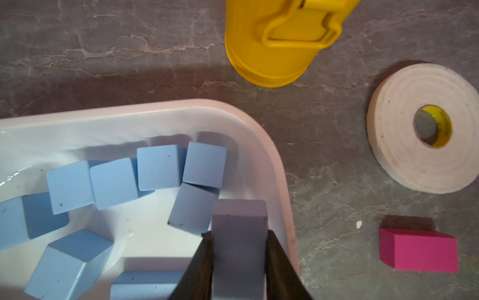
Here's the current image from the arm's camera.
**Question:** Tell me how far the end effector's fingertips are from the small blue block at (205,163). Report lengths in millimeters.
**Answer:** About 56 mm from the small blue block at (205,163).

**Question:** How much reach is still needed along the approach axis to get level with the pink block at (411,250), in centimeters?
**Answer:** 3.3 cm forward.

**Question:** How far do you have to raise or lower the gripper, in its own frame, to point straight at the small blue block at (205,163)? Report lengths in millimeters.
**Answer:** For the arm to point straight at the small blue block at (205,163), its up/down shift in the gripper frame is 21 mm up.

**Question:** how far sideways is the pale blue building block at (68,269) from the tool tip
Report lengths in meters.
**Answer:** For the pale blue building block at (68,269): 0.114 m left.

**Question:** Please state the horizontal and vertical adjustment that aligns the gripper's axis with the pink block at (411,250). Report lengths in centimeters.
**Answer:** To center the pink block at (411,250) on the tool axis, the gripper moves 15.4 cm right and 5.5 cm down.

